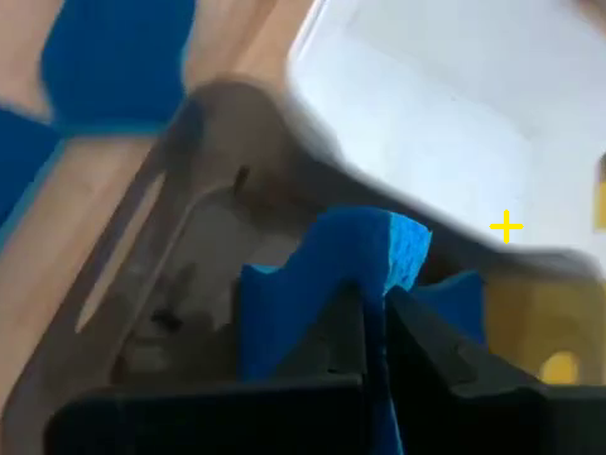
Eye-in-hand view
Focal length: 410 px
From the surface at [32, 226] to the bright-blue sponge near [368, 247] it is 161 mm.
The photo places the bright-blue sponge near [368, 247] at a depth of 99 mm.
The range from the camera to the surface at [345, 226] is 107 mm.
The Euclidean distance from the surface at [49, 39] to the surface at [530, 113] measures 291 mm.
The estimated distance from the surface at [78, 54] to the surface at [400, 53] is 186 mm.
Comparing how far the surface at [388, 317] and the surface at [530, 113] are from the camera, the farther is the surface at [530, 113].
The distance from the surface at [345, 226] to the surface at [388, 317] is 30 mm.
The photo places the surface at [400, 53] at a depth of 269 mm.
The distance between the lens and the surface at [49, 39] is 207 mm.
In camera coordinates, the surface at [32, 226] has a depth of 189 mm.
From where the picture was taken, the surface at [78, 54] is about 203 mm away.
